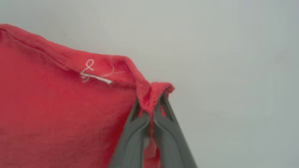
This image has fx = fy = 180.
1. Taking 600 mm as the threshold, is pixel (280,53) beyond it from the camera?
No
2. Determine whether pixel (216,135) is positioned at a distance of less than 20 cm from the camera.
No
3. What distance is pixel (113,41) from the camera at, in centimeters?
39 cm
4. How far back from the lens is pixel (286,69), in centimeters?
33 cm
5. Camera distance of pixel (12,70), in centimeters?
17 cm
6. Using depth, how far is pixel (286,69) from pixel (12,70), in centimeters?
42 cm
